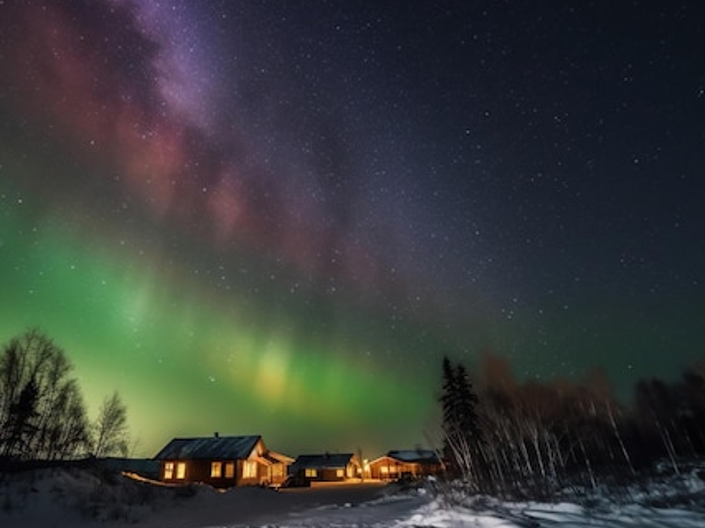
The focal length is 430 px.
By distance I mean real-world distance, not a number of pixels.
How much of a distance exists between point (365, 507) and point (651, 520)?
15286mm

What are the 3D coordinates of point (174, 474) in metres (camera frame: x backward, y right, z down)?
(-46.84, -20.59, 23.99)

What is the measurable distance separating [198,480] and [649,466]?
42.7m

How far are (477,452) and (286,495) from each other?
20957 millimetres

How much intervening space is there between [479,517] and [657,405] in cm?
5650

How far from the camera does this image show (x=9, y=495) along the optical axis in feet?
66.4

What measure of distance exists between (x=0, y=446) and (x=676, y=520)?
41.1 meters

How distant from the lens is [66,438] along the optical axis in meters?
38.8

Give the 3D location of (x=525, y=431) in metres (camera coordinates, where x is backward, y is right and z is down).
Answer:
(-39.67, 14.35, 14.34)

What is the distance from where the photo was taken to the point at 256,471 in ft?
166

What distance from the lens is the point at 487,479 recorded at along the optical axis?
34.6 m

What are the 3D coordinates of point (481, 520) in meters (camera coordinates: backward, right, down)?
(-12.01, 3.23, 6.73)

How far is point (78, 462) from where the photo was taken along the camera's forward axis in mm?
33997

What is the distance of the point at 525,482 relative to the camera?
27187mm

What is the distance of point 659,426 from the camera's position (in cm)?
4666

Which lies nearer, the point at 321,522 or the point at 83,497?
the point at 321,522

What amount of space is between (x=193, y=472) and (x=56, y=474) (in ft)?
79.0

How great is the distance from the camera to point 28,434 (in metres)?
32.1

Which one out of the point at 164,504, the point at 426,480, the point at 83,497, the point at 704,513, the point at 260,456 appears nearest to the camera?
the point at 704,513

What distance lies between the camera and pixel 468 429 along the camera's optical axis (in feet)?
153

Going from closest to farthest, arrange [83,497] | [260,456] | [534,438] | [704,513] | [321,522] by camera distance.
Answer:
[704,513]
[321,522]
[83,497]
[534,438]
[260,456]

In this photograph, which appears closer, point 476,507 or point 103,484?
point 476,507

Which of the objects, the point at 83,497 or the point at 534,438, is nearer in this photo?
the point at 83,497
